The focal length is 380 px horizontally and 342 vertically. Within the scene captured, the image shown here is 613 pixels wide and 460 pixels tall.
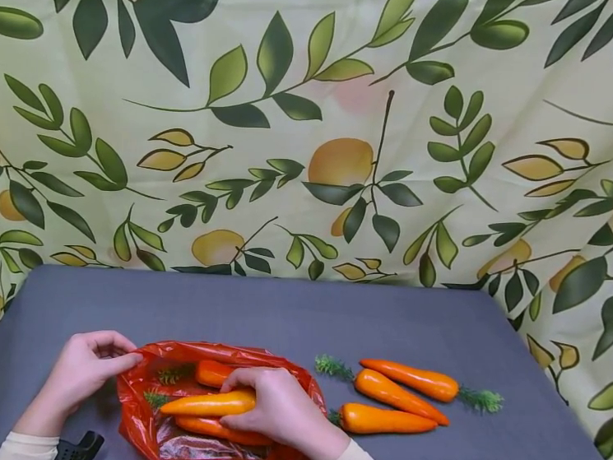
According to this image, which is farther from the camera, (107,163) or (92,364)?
(107,163)

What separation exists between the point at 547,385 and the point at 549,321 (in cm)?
12.0

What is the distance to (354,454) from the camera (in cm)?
47.0

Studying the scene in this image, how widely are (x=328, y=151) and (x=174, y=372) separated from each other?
18.42 inches

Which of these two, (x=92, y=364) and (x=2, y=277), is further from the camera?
(x=2, y=277)

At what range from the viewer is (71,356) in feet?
1.477

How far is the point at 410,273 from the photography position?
2.993ft

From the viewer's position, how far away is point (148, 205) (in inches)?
25.68

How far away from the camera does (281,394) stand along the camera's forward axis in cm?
50.0

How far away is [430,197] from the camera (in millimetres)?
752

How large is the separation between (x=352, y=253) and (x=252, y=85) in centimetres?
44.1

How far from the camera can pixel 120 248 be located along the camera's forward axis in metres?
0.729

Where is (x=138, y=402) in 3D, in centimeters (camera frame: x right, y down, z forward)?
(-22.7, 26.4, 48.0)

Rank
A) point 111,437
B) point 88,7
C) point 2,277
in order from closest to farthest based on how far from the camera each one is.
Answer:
point 88,7 → point 111,437 → point 2,277

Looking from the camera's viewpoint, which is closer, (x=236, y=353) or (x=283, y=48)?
(x=283, y=48)

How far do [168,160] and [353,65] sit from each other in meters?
0.303

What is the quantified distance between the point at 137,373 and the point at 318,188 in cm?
43.9

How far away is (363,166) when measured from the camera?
647 millimetres

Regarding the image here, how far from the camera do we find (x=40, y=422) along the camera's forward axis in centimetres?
40.2

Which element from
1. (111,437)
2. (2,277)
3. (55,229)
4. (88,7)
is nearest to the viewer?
(88,7)

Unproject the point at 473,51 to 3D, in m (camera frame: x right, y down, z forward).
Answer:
(0.206, -0.253, 0.554)

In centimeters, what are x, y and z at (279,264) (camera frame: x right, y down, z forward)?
(-6.0, 8.1, 82.6)

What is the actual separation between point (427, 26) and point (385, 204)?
0.324 m
